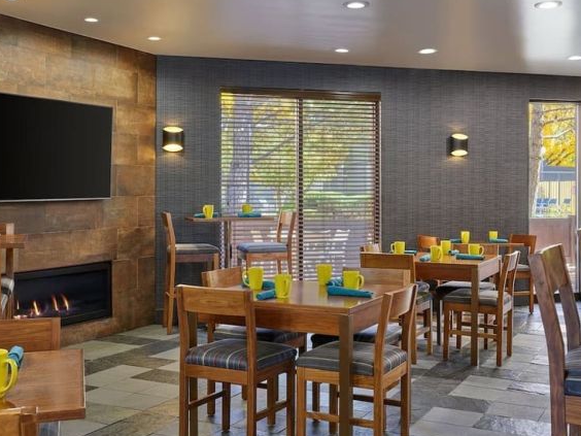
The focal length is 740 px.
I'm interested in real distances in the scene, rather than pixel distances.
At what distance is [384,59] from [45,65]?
339cm

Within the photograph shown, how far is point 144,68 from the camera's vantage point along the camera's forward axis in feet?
23.4

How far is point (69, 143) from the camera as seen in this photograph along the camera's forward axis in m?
6.34

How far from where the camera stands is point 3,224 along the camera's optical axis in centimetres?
544

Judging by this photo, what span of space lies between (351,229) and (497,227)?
1.73 metres

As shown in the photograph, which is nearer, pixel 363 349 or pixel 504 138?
pixel 363 349

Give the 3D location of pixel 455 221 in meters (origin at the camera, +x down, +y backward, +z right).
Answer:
(0.04, -8.48, 1.89)

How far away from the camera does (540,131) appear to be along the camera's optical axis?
352 inches

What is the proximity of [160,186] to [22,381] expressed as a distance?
17.7ft

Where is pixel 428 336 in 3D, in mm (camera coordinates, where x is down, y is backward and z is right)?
(950, -5931, 1102)

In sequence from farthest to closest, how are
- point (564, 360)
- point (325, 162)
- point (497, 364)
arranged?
point (325, 162), point (497, 364), point (564, 360)

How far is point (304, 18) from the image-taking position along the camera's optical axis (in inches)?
230

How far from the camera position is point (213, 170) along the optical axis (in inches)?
294

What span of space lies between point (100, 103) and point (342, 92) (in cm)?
270

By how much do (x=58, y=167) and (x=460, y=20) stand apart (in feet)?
11.6

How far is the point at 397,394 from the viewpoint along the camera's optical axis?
4.71 meters

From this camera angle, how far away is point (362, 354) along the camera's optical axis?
3.42m

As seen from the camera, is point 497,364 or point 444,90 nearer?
point 497,364

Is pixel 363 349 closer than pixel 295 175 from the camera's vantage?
Yes

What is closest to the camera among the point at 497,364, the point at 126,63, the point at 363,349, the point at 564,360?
the point at 564,360

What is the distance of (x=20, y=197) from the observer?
5.86 meters

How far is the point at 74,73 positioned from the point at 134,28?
0.72m

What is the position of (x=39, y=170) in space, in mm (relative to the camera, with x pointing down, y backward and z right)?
(-390, -6070, -2066)
